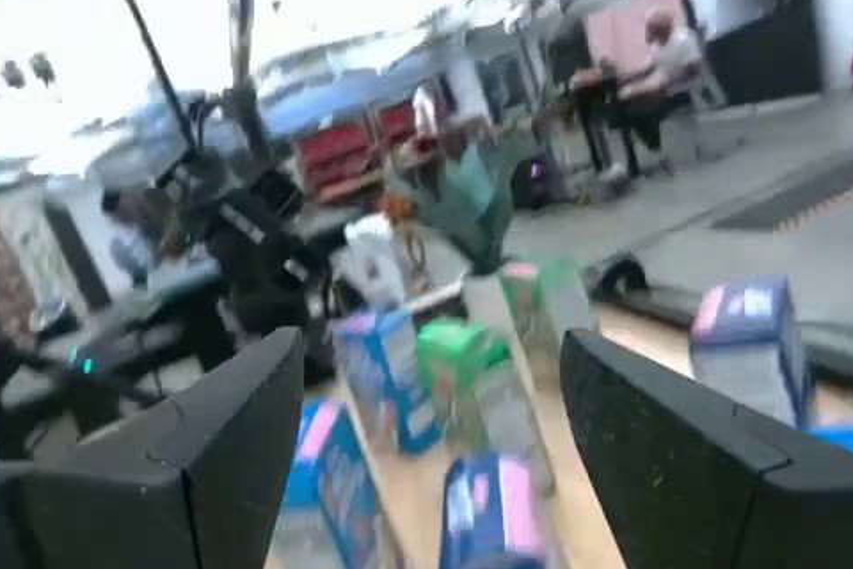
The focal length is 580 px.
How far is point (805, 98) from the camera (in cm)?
492.2
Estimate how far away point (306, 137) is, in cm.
510.1
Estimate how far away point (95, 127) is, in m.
4.005
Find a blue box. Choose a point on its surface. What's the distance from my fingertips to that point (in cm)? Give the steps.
Where the fingertips would meet: pixel (438, 355), depth ≈ 10.9 cm
Blue box: pixel (377, 335), depth ≈ 49.5 cm
Ahead = object depth - fingertip depth = 49.5 - 10.9 = 38.6 cm
Right of the fingertips ≈ -1.5 cm
Down from the fingertips ≈ 4.8 cm
Distance = √(ahead² + right² + down²) = √(38.6² + (-1.5)² + 4.8²) = 38.9 cm
